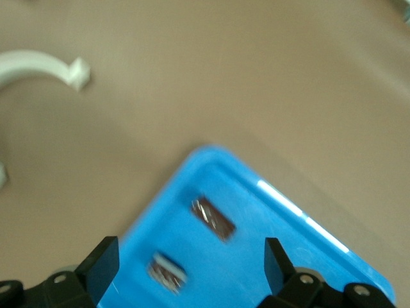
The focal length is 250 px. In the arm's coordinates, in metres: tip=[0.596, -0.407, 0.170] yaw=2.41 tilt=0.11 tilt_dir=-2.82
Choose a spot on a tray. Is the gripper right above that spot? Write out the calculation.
Tray: at (250, 225)
Spot straight below the gripper: (192, 206)
Gap right in the image: about 0.078 m
Gap up in the image: about -0.030 m
Image right, in the arm's axes = (cos(yaw), sin(yaw)) = (cos(2.41), sin(2.41)) = (-0.744, 0.668)
Image up, in the arm's axes = (-sin(yaw), cos(yaw)) = (-0.668, -0.744)
Move = gap right * image right + gap up * image up = 0.078 * (-0.744, 0.668) + (-0.030) * (-0.668, -0.744) = (-0.038, 0.074) m
Goal = tip + move = (0.596, -0.407) + (-0.038, 0.074) = (0.558, -0.333) m
Length of the move = sqrt((-0.038)^2 + 0.074^2) = 0.083 m
Lined up (within 0.02 m)? 0.083 >= 0.02, so no
